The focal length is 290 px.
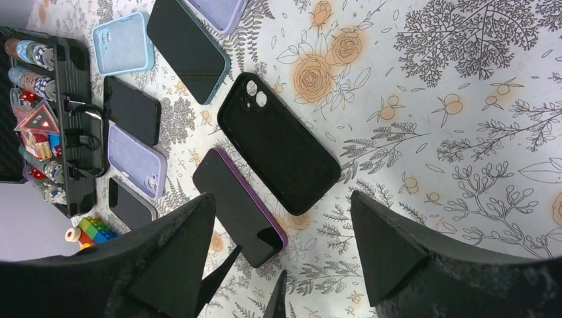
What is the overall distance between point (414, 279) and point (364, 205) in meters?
0.049

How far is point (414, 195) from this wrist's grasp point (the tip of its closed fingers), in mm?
138

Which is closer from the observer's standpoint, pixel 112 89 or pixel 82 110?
pixel 112 89

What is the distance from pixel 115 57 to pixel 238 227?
33.4cm

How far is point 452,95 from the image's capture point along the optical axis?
8.16 inches

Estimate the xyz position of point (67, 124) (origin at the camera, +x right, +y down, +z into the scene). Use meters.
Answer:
(-0.378, -0.066, 0.497)

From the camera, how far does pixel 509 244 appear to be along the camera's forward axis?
0.203m

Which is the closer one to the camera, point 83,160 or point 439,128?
point 439,128

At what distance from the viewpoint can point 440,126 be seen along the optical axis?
0.215m

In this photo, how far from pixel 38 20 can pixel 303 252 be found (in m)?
0.732

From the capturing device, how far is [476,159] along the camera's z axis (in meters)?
0.206

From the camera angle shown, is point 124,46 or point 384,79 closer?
point 384,79

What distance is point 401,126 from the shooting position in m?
0.231

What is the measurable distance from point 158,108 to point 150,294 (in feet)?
1.222

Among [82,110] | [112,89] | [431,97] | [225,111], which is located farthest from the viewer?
[82,110]

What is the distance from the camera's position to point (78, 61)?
483mm

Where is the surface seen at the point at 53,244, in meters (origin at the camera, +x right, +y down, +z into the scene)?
(-0.603, 0.216, 0.741)

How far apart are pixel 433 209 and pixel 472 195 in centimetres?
3.0

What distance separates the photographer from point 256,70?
0.993 feet

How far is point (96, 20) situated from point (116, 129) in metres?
0.183

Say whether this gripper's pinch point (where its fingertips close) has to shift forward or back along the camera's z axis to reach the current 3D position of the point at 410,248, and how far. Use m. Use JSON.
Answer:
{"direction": "back", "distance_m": 0.070}

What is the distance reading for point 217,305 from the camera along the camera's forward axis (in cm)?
41.2

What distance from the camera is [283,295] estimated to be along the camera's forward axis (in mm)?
295

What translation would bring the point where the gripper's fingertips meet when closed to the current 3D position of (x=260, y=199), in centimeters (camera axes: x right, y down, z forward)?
(-2.6, 2.4, 18.1)

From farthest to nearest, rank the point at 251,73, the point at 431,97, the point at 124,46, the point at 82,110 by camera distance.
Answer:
the point at 82,110 → the point at 124,46 → the point at 251,73 → the point at 431,97

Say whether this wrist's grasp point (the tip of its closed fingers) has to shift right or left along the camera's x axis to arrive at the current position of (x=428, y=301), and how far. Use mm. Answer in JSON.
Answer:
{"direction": "right", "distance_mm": 36}

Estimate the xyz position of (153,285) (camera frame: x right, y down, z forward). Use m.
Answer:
(-0.037, 0.035, 0.081)
